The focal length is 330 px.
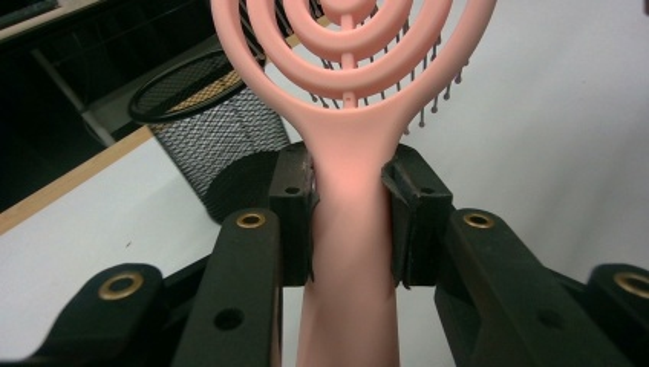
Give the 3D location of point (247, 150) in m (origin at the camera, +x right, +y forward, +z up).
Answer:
(-0.048, 0.209, 0.020)

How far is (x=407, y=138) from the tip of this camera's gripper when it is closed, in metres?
0.170

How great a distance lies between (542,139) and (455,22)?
0.169 metres

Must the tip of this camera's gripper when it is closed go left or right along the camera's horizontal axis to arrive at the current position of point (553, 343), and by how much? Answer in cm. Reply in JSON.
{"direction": "right", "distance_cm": 1.9}

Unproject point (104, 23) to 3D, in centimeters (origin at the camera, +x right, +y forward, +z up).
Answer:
(-95.2, 143.3, 69.5)

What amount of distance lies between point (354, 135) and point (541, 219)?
0.159 metres

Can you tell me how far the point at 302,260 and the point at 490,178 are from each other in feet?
0.607

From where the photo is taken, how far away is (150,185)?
0.313 m

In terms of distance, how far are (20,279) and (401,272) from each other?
323 millimetres

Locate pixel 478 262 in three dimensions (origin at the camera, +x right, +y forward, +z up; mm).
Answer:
(26, 54, -13)

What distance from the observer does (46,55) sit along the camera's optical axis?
4.171ft

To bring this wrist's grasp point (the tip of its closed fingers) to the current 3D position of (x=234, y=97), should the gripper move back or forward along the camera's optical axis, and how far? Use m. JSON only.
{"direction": "forward", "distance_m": 0.071}

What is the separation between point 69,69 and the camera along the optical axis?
4.442ft

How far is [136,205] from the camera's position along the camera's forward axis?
29.5 centimetres

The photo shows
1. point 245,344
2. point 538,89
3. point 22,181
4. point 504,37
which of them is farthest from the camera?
point 22,181

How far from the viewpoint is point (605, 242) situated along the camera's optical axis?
0.167 m

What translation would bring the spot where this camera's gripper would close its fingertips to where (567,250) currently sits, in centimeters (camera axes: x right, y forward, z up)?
(11.5, 5.6, -2.8)

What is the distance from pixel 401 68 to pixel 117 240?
0.272 metres

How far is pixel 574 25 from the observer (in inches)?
13.33

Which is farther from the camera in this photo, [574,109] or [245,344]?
[574,109]

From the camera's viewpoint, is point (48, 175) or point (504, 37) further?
point (48, 175)

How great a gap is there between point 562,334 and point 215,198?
223 mm

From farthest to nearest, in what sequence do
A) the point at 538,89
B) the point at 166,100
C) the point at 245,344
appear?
the point at 538,89
the point at 166,100
the point at 245,344

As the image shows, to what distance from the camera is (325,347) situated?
75 mm

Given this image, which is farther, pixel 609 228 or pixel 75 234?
pixel 75 234

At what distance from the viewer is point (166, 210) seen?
27.9cm

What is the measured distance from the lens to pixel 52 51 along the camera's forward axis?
129.8 cm
